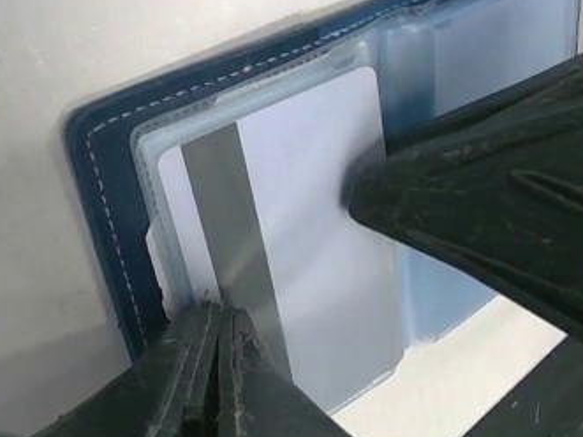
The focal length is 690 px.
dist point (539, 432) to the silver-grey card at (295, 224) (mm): 212
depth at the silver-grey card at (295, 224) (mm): 158
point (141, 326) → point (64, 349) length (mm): 16
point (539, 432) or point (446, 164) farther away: point (539, 432)
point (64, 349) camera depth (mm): 133
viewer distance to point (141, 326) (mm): 141
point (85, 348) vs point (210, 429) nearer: point (210, 429)
